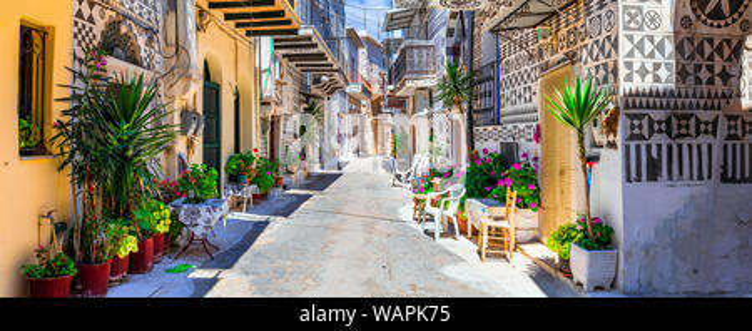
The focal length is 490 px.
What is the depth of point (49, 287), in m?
4.102
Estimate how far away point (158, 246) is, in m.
6.051
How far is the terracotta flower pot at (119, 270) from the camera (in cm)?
506.6
